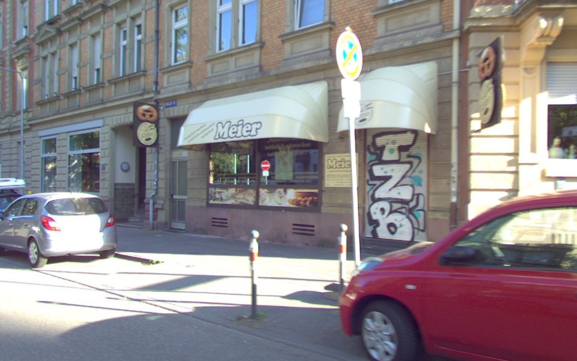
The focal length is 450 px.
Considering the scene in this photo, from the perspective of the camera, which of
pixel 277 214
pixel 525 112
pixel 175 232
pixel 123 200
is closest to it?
pixel 525 112

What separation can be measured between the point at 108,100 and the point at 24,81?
32.3 ft

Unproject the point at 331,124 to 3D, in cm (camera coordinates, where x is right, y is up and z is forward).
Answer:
(100, 125, 1049)

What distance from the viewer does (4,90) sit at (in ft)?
80.0

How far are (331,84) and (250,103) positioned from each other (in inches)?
77.3

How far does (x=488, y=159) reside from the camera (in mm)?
8394

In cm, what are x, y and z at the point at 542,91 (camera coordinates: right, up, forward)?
(461, 158, 835)

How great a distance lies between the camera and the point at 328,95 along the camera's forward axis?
415 inches

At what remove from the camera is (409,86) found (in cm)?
842

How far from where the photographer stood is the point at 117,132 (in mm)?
17498

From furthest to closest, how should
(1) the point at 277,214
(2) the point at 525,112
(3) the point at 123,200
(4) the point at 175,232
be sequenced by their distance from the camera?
(3) the point at 123,200 → (4) the point at 175,232 → (1) the point at 277,214 → (2) the point at 525,112

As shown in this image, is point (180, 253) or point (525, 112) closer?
point (525, 112)

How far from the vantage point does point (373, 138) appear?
998 cm

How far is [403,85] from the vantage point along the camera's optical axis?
8416mm

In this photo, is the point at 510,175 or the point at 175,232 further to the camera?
the point at 175,232

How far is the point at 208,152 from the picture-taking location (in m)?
13.2

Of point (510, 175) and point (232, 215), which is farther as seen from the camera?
point (232, 215)

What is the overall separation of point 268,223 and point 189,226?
328 centimetres

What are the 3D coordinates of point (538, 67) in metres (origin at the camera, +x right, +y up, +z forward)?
(4.55, 2.01, 8.37)

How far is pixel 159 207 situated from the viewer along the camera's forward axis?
48.2ft

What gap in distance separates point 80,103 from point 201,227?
30.7ft

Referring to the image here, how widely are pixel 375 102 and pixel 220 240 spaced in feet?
20.4

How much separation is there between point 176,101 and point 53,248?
6.92 meters
